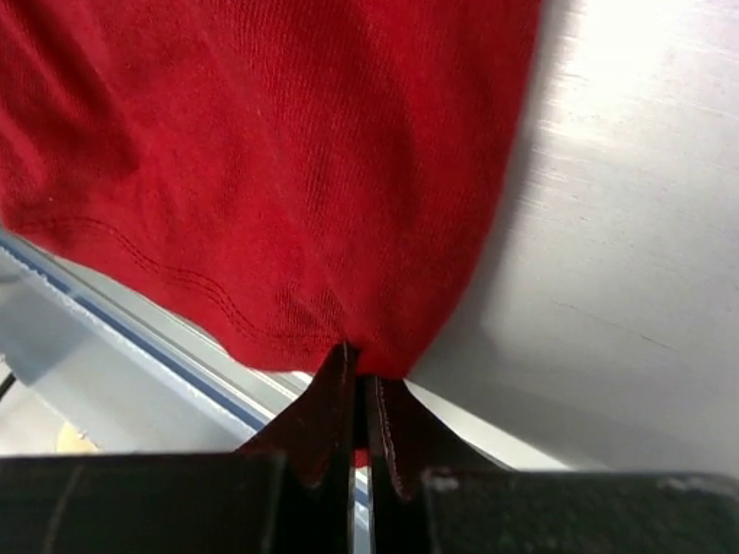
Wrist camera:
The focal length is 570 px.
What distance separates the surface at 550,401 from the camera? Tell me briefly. The camera depth at the surface at 550,401 is 11.6 centimetres.
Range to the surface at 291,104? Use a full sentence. The camera sees the surface at 291,104 at a depth of 8.6 centimetres.
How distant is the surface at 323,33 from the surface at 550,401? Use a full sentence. The straight-line distance between the surface at 550,401 and the surface at 323,33 is 8.2 centimetres.
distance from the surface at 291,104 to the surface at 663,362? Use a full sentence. Between the surface at 291,104 and the surface at 663,362, the distance is 7.1 centimetres.
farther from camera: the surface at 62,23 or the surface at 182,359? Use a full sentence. Of the surface at 62,23 and the surface at 182,359, the more remote from the camera is the surface at 182,359.
